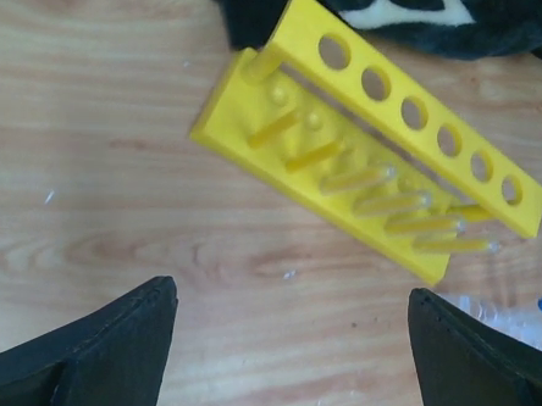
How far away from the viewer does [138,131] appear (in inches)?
12.40

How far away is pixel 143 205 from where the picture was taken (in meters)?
0.310

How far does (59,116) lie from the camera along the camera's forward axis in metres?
0.296

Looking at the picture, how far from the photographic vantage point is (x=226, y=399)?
315 millimetres

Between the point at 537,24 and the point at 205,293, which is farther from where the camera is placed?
the point at 537,24

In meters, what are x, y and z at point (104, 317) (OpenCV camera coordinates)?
(-0.037, 0.026, 0.107)

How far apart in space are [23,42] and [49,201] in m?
0.096

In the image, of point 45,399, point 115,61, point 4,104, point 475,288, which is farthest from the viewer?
point 475,288

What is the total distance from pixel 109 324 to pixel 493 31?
0.364 meters

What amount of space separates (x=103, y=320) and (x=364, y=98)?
21.6cm

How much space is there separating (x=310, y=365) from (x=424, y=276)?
124 mm

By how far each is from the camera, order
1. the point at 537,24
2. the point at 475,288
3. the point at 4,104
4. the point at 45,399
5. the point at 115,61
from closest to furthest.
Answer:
the point at 45,399 < the point at 4,104 < the point at 115,61 < the point at 537,24 < the point at 475,288

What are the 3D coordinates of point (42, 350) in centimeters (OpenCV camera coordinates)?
(-4.2, 2.7, 8.7)

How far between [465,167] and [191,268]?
19.2 centimetres

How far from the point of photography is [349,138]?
0.366 meters

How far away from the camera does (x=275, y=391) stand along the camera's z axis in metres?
0.330

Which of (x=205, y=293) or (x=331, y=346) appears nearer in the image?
(x=205, y=293)

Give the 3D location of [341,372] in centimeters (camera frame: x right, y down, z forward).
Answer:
(5.3, 12.9, 35.4)

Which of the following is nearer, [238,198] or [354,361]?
[238,198]

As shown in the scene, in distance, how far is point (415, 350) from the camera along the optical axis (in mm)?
132

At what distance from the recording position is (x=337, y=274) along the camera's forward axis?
363 millimetres

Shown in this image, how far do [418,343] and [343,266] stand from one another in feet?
0.775

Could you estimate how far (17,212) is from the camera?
0.279 metres
